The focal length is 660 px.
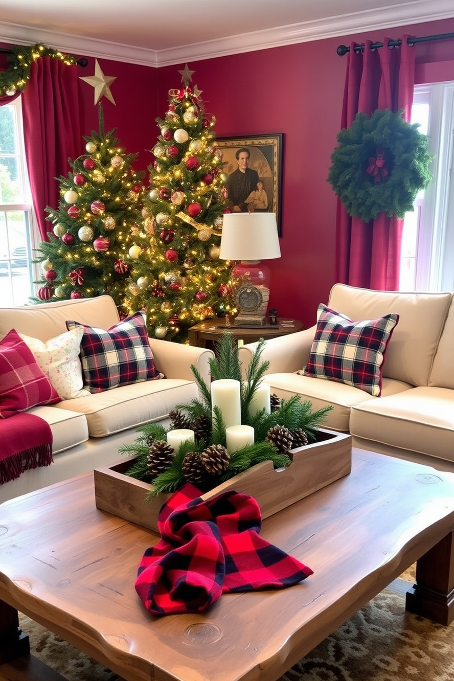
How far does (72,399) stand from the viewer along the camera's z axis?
10.6ft

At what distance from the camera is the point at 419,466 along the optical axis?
2.39m

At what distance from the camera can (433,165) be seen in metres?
4.14

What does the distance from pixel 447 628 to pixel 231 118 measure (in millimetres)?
4030

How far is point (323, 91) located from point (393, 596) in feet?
11.2

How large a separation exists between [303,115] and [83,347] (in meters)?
2.48

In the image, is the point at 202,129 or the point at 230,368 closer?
the point at 230,368

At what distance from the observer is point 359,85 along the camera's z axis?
168 inches

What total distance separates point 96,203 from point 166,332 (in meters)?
1.03

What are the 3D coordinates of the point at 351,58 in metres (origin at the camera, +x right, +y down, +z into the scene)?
(0.80, -1.81, 4.23)

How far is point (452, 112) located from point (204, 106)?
1.95 metres

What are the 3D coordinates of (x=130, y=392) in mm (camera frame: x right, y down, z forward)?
(-487, 261, 3318)

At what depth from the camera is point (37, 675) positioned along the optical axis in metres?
1.86

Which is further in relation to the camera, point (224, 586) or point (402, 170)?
point (402, 170)

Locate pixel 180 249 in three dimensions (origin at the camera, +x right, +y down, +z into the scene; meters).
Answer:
(-0.32, -0.62, 4.50)

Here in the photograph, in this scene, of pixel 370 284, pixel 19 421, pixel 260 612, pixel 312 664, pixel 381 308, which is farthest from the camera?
pixel 370 284

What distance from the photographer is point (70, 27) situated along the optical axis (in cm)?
457

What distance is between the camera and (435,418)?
113 inches

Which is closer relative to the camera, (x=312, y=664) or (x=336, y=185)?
(x=312, y=664)

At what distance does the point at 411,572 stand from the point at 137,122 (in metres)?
4.28

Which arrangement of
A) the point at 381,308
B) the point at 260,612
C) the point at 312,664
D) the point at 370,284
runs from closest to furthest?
the point at 260,612 < the point at 312,664 < the point at 381,308 < the point at 370,284

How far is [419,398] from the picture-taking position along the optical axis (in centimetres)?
318

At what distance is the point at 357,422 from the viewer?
3.11 m
